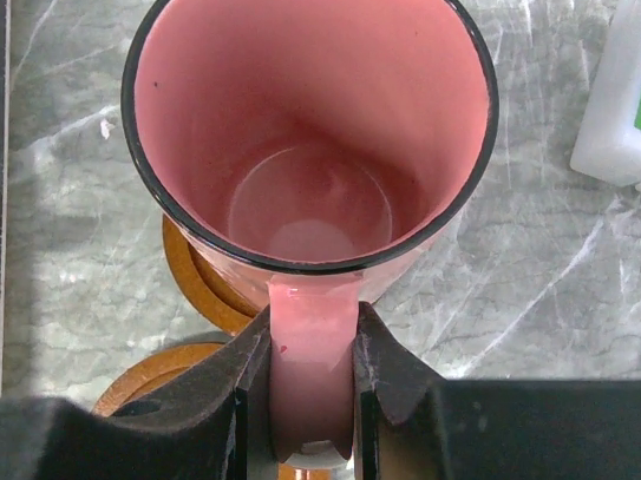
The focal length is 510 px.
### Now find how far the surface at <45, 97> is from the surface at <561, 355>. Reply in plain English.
The distance is about 27.8cm.

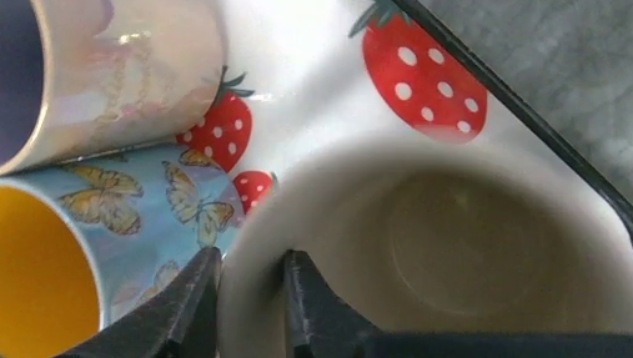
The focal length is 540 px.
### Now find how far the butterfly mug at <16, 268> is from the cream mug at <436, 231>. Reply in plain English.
The distance is about 18.2cm.

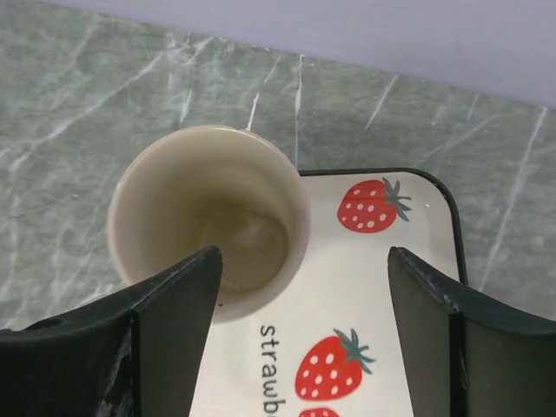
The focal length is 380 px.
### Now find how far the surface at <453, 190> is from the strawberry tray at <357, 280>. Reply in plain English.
The distance is about 11.9cm.

